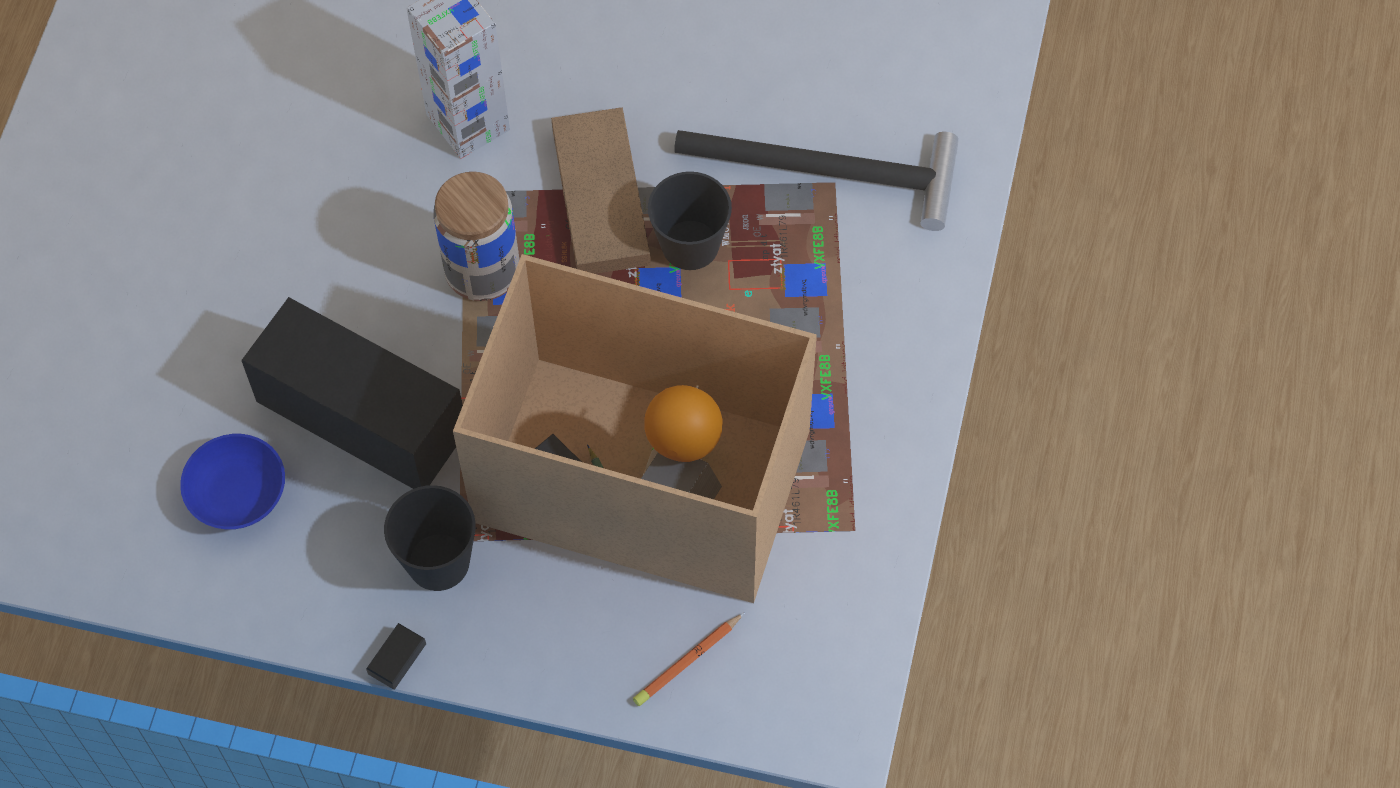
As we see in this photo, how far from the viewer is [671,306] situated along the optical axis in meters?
2.533

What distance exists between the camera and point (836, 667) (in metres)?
2.589

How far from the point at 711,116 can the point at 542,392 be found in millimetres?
383

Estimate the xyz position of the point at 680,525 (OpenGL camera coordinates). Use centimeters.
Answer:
(-1.9, -12.6, -249.5)

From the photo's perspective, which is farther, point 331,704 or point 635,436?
point 331,704

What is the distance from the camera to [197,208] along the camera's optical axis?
2823mm

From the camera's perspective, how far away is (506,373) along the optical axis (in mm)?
2597

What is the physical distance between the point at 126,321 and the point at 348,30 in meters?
0.425

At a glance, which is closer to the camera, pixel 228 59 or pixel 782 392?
pixel 782 392

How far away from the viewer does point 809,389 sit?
258.1cm

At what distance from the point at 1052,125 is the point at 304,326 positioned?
60.49 inches

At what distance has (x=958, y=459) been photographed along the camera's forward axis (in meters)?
3.598

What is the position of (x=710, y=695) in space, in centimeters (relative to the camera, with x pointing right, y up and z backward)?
(1.0, -29.9, -257.7)

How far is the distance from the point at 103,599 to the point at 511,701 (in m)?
0.429

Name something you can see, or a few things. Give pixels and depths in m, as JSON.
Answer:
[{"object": "bowl", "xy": [232, 481], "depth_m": 2.677}, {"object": "pencil", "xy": [685, 661], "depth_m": 2.582}]

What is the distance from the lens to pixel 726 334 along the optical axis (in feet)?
8.365

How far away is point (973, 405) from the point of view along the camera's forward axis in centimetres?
363.3

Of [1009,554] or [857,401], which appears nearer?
[857,401]
